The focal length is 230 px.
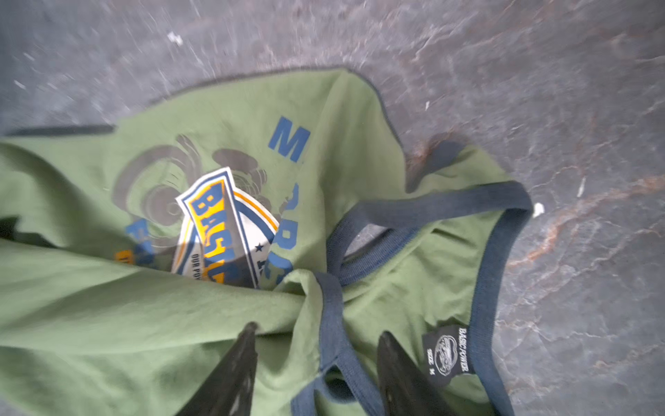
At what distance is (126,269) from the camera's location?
0.187m

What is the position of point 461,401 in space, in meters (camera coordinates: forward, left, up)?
(0.186, -0.114, -0.145)

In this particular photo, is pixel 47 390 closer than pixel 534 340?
No

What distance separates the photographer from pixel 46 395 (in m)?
0.208

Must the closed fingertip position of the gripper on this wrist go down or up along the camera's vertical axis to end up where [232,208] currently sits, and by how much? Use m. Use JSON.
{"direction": "up", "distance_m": 0.050}

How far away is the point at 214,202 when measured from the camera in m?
0.200

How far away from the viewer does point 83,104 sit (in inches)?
8.56

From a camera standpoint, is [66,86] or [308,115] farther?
[66,86]

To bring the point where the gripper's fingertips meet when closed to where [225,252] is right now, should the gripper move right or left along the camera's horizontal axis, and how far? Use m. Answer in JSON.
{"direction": "left", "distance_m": 0.079}

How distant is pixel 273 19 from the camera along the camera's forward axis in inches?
7.77

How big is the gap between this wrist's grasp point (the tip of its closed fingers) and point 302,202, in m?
0.092

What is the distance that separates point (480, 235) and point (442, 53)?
0.449 feet

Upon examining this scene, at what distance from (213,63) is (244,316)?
19.7 centimetres

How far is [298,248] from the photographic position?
16.8cm

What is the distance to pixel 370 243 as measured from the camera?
0.628 ft

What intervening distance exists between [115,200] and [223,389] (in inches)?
8.70

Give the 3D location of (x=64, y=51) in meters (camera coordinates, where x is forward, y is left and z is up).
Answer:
(0.219, 0.239, 0.138)

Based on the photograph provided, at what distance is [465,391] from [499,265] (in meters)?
0.100

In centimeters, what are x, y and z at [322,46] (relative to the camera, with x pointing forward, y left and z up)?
(19.3, -0.3, 12.6)

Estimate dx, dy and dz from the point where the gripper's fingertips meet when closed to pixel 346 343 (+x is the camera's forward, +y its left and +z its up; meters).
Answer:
(0.089, -0.023, -0.050)

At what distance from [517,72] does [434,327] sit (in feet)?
0.646

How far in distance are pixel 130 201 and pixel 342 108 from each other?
199 mm

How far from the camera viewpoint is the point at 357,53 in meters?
0.190

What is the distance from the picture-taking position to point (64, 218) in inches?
8.08

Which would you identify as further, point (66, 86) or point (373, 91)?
point (66, 86)
